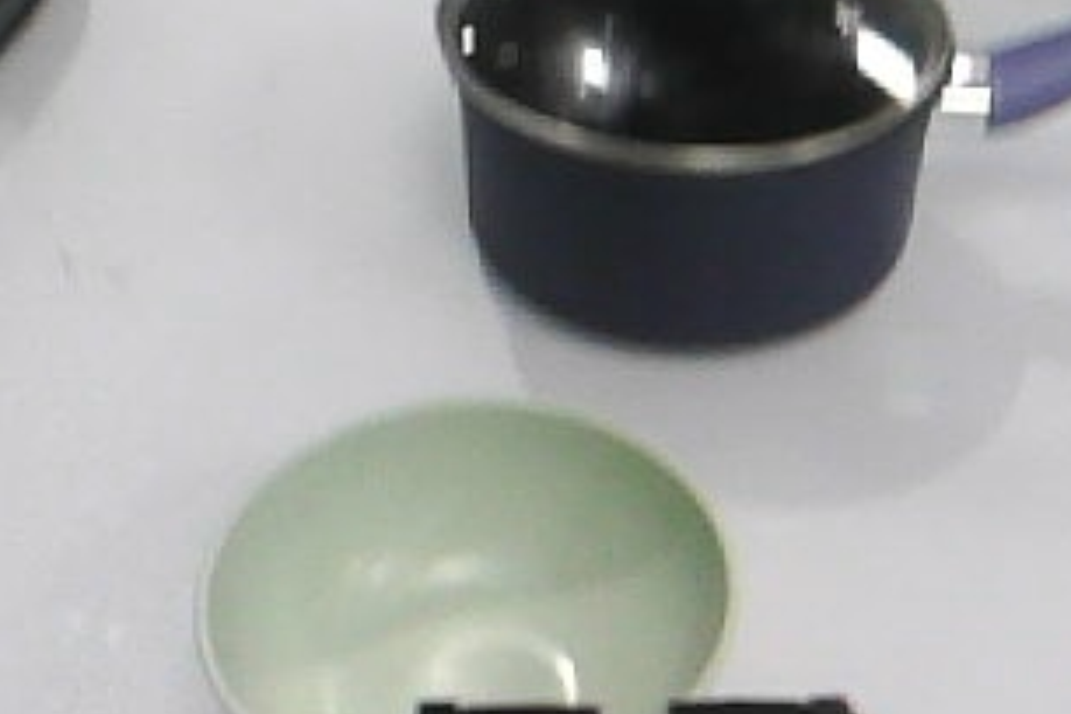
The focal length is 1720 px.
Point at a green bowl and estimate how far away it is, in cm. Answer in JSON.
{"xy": [477, 547], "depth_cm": 52.1}
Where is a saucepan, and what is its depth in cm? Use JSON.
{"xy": [701, 71], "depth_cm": 54.7}
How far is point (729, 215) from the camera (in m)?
0.538
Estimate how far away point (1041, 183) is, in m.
0.661
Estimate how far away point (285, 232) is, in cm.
63.0
